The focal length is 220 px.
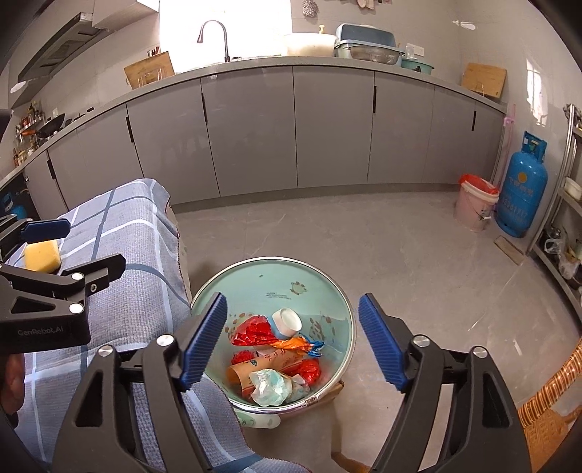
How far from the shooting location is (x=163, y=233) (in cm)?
31.9

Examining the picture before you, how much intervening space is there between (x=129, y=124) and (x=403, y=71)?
1447 mm

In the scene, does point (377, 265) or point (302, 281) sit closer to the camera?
point (302, 281)

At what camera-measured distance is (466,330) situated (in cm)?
57.7

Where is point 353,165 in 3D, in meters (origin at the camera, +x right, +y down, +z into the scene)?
(0.343, -0.407, 1.161)

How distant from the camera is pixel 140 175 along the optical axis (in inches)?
40.11

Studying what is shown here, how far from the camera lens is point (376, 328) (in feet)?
0.29

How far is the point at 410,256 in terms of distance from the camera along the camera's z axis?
0.89 m

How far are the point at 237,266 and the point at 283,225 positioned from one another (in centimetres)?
77.7

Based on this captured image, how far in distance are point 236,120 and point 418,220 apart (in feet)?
3.52

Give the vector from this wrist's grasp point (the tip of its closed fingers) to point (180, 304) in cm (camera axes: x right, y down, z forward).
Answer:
(-13.2, 4.1, 10.5)

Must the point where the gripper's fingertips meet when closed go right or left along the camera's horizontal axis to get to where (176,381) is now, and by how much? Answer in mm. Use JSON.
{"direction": "left", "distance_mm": 39}

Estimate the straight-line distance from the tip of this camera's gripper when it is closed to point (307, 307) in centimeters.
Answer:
26.0

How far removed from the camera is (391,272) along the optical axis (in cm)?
83.1

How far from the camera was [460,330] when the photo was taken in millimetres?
583

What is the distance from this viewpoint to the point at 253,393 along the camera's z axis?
10.30 inches

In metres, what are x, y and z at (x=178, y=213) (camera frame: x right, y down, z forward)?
(-0.683, -0.158, 1.225)

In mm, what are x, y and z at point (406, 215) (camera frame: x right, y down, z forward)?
(637, -131, 1127)

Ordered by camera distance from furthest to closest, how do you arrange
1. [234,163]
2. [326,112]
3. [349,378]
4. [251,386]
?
[234,163]
[326,112]
[349,378]
[251,386]

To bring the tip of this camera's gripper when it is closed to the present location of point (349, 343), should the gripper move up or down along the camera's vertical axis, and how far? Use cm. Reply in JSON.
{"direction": "down", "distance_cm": 8.5}

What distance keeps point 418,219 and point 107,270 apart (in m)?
1.28

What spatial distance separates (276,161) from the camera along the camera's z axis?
110.5 centimetres

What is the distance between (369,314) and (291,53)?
1142mm

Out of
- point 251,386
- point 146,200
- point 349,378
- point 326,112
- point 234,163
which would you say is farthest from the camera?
point 234,163

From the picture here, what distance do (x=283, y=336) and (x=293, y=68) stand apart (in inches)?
41.12

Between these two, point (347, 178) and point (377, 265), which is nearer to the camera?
point (377, 265)

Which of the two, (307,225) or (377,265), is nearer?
(377,265)
